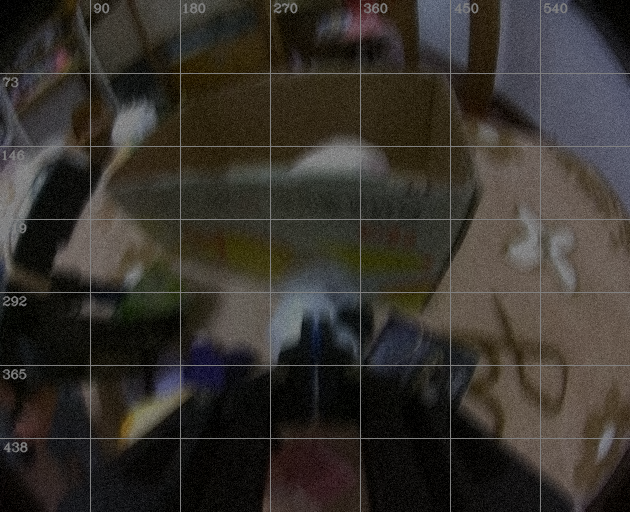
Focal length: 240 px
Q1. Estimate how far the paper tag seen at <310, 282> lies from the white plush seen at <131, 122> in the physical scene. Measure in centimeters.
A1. 104.4 cm.

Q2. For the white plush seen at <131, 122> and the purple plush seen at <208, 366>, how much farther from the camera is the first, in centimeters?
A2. 51.2 cm.

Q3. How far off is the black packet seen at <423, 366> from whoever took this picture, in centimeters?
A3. 11.5 cm.

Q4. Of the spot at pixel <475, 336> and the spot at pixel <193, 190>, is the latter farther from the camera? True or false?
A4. False.

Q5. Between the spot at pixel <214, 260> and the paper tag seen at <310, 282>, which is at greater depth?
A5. The spot at pixel <214, 260>.

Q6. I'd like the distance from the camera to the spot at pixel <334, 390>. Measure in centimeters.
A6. 7.3 cm.

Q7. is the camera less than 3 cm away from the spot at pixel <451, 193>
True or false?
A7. False.

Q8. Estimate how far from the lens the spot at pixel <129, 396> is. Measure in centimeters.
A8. 10.4 cm.

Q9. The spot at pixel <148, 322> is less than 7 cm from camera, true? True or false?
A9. False.

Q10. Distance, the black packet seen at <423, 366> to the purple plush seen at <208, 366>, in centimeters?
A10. 12.5 cm.

